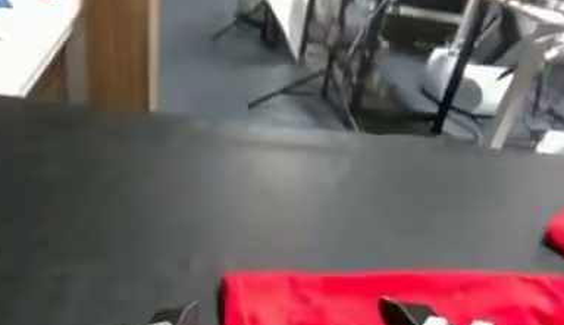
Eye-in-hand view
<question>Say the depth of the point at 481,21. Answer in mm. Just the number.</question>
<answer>2311</answer>
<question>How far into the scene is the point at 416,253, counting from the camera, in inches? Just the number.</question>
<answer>15.3</answer>
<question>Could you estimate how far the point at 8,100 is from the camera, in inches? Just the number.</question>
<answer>18.7</answer>
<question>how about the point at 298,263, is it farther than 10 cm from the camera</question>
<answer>Yep.</answer>
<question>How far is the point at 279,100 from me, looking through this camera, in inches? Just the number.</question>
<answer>99.9</answer>
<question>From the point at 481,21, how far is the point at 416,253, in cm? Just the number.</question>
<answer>221.2</answer>
